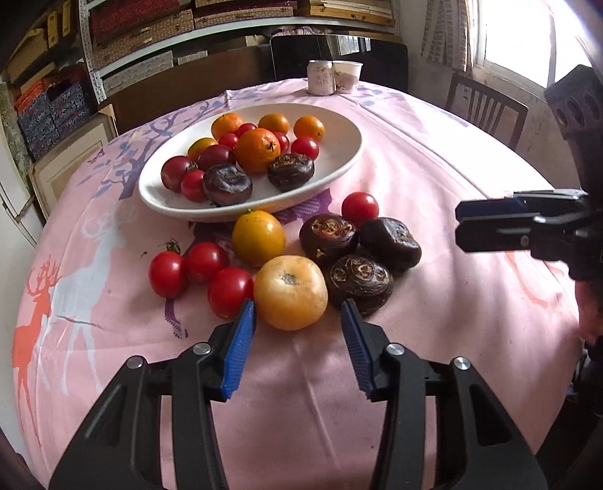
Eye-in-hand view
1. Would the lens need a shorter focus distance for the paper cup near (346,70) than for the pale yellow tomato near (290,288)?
No.
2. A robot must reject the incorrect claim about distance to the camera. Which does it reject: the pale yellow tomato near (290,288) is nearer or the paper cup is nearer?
The paper cup is nearer.
